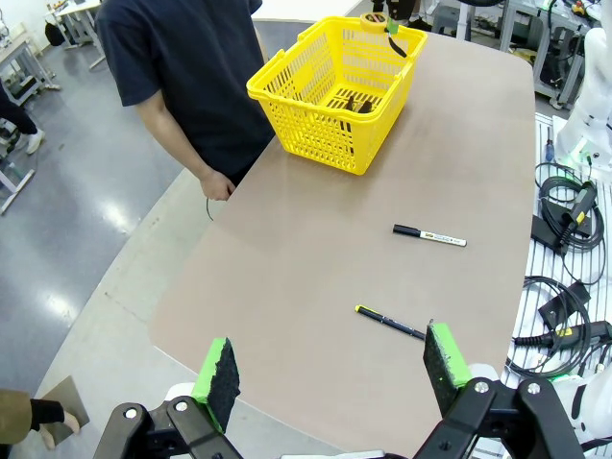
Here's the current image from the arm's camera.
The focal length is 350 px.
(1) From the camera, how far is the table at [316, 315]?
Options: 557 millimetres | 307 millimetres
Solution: 557 millimetres
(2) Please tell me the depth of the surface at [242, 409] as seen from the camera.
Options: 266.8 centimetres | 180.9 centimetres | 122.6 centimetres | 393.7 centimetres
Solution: 122.6 centimetres
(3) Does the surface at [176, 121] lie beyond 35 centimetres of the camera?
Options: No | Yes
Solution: Yes
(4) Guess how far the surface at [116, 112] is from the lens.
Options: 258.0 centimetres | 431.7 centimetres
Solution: 258.0 centimetres
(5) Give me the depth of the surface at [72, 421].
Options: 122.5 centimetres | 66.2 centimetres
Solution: 122.5 centimetres
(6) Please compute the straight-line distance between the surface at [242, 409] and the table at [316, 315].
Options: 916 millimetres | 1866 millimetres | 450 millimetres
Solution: 916 millimetres
